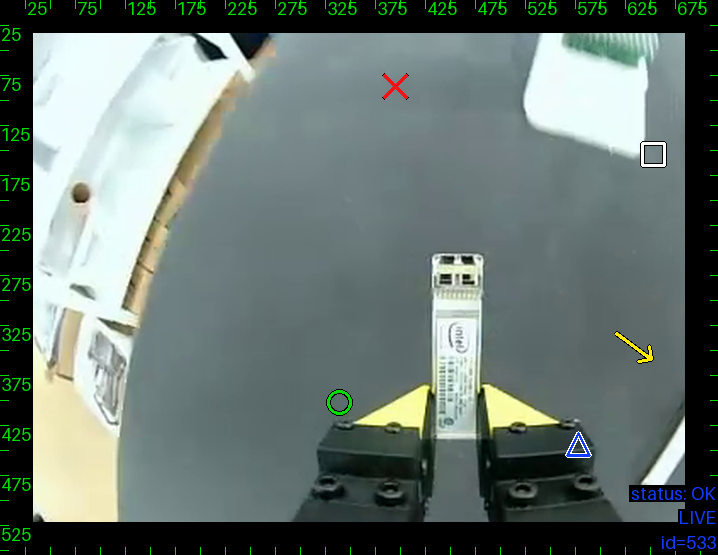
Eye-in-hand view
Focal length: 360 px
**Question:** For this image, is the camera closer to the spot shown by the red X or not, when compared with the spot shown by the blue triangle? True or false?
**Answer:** false

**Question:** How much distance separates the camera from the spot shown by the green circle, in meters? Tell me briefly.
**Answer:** Approximately 0.181m.

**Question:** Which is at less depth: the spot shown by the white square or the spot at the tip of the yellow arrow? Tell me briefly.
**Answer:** Should be the spot at the tip of the yellow arrow.

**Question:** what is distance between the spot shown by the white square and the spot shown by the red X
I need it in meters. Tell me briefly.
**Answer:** About 0.182m apart.

